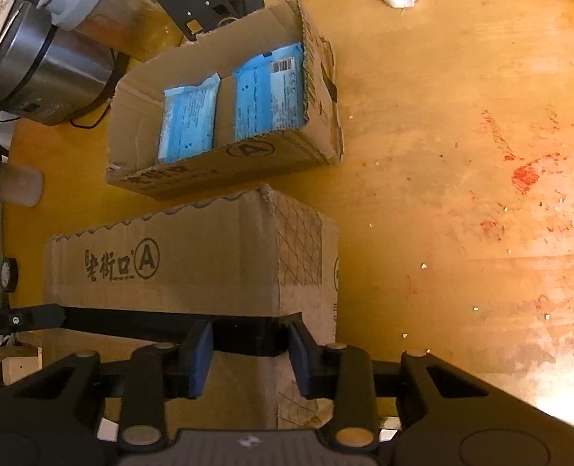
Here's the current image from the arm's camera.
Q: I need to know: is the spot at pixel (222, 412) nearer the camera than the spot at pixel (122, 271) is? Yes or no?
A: Yes.
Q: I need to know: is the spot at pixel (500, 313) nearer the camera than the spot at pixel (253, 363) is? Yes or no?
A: No.
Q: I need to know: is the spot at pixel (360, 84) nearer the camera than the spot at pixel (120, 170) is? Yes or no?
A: Yes.
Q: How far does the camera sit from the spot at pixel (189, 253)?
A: 14.8 cm.
